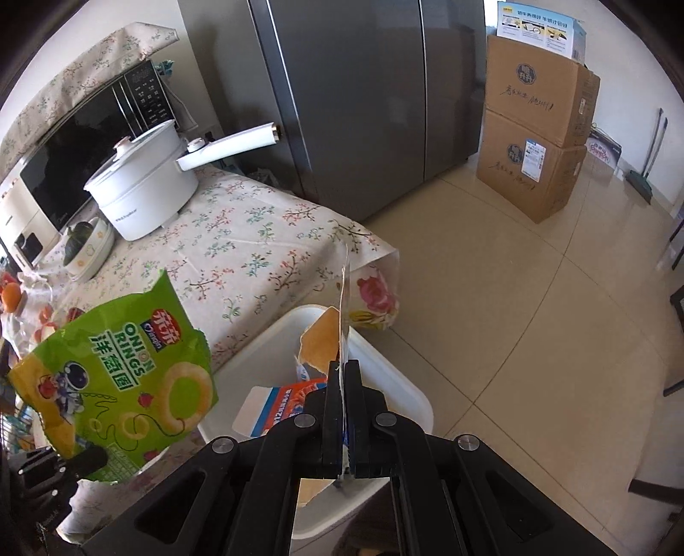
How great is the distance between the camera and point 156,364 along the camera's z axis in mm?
158

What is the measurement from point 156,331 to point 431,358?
507 millimetres

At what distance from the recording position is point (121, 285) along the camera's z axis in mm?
353

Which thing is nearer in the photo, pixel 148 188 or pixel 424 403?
pixel 424 403

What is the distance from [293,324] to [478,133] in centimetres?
108.4

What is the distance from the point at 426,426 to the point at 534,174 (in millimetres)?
845

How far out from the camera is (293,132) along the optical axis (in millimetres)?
446

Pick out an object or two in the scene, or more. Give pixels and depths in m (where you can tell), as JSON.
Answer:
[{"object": "microwave", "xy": [76, 158]}, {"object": "bin", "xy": [384, 372], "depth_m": 0.280}, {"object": "grey fridge", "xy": [363, 93], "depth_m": 0.442}]

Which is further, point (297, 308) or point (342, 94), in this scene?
point (342, 94)

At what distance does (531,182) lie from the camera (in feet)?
2.10

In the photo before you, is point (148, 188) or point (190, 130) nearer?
point (148, 188)

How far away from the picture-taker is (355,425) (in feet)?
0.25

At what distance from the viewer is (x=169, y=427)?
6.59 inches

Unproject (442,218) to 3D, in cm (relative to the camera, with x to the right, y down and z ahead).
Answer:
(30.9, -25.9, 75.5)

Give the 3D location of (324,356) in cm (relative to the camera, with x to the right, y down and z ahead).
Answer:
(-1.3, 3.6, 16.7)

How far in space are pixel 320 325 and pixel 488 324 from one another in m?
0.52

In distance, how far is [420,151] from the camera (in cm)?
68.7

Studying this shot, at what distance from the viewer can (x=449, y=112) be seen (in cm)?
64.9
